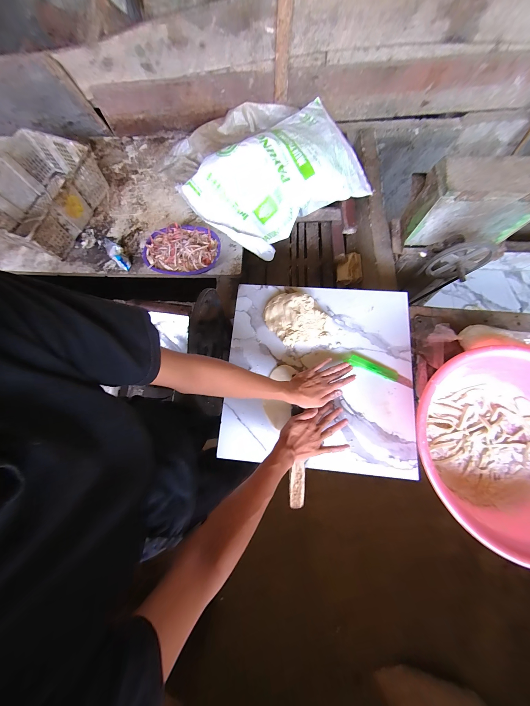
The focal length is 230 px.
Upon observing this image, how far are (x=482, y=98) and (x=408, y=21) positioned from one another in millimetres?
567

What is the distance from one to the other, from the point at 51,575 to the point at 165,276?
0.957m

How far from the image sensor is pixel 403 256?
0.889 metres

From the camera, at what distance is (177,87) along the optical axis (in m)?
0.982

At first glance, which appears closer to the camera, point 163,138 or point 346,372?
point 346,372

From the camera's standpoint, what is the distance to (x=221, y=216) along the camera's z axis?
0.908 metres

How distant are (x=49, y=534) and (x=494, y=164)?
4.033ft

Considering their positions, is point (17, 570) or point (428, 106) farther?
point (428, 106)

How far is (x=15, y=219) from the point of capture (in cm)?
97.3

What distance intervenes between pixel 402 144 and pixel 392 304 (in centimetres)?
117.7

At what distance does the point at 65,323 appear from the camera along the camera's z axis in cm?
20.8

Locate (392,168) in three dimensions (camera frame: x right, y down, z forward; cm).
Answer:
(74.2, -107.3, 131.3)

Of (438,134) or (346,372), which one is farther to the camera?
(438,134)

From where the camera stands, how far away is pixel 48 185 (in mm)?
1053

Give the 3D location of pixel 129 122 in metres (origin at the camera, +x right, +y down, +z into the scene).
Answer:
(-0.676, -1.149, 1.126)

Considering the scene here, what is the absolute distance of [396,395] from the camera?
1.929 feet

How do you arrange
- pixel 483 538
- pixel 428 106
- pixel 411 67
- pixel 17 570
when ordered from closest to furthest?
pixel 17 570
pixel 483 538
pixel 411 67
pixel 428 106

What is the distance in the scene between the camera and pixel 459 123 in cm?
116.9

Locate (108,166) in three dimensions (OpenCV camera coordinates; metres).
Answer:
(-0.739, -0.884, 1.066)

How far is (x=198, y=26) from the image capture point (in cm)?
84.7

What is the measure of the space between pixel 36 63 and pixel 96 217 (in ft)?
1.955

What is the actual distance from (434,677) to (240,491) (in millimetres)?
1678

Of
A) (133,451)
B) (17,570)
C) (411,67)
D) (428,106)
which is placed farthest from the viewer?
(428,106)
